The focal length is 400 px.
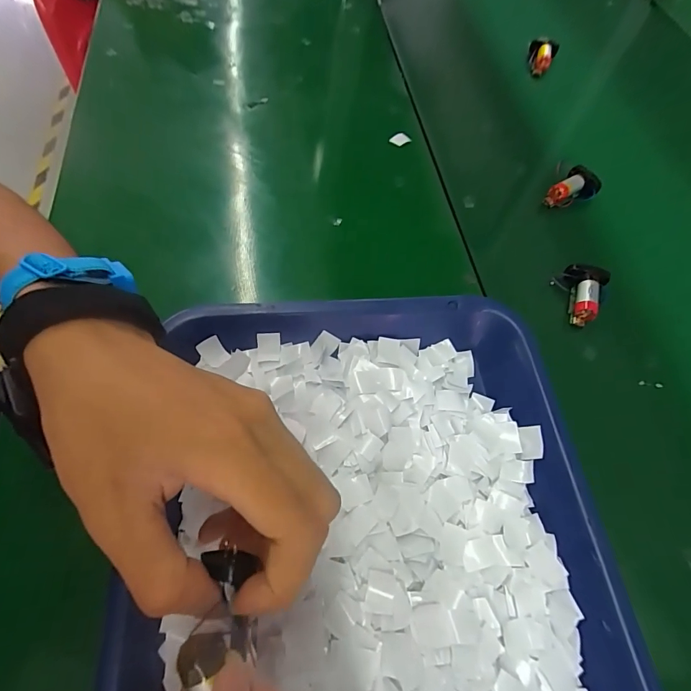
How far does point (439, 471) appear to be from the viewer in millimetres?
244

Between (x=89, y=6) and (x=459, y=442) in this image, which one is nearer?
(x=459, y=442)

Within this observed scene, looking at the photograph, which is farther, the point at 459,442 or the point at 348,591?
the point at 459,442

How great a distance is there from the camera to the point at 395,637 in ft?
0.672

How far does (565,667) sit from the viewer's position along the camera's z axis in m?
0.205

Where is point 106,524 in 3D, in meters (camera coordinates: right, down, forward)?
(-0.085, 0.064, 0.143)

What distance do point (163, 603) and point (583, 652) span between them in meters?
0.206

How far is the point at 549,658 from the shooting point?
0.205 metres

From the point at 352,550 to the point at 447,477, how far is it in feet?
0.231

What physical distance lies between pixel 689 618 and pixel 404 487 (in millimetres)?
202

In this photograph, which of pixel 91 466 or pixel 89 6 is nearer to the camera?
pixel 91 466

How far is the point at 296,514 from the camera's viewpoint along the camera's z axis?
134mm

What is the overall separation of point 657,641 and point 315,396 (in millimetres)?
267

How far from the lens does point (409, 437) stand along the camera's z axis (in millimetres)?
249

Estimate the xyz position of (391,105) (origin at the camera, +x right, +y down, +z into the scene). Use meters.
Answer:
(0.051, -0.267, 0.445)

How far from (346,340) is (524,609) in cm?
18.3

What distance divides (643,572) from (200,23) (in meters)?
0.679

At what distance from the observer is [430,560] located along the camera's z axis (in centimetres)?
22.2

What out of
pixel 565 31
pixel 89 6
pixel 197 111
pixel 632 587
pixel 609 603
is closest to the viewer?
pixel 609 603

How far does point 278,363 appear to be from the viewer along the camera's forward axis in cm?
26.2

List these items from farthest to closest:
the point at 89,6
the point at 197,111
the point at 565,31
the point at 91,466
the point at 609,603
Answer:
the point at 89,6, the point at 565,31, the point at 197,111, the point at 609,603, the point at 91,466

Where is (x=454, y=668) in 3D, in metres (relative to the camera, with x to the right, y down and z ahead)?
(0.054, 0.160, 0.198)

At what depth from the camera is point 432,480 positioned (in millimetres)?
243
